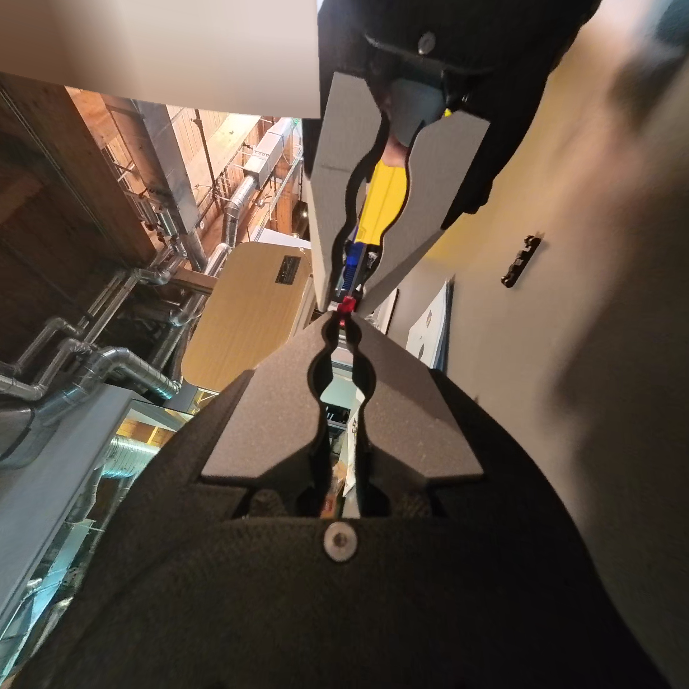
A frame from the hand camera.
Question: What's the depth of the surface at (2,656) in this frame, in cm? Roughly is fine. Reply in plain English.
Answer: Its depth is about 237 cm.

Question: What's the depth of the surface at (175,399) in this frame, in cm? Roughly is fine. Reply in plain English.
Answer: Its depth is about 365 cm.

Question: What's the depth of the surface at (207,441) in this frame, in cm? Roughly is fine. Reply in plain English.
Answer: Its depth is about 7 cm.

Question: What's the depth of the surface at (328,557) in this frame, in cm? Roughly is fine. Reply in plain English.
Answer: Its depth is about 5 cm.

